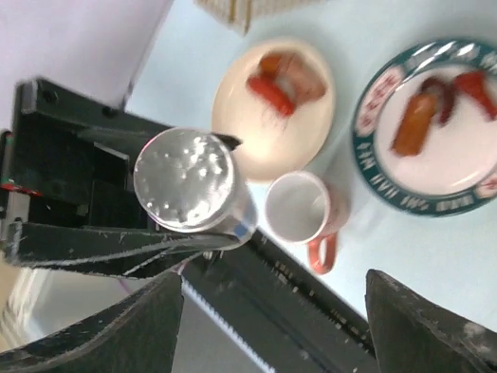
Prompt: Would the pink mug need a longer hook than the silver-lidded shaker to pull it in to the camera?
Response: yes

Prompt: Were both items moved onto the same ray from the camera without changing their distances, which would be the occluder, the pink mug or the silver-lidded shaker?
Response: the silver-lidded shaker

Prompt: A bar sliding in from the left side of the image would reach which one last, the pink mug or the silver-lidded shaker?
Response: the pink mug

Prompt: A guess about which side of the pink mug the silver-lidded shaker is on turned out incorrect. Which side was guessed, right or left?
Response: right

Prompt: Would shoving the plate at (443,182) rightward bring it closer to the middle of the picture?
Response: no

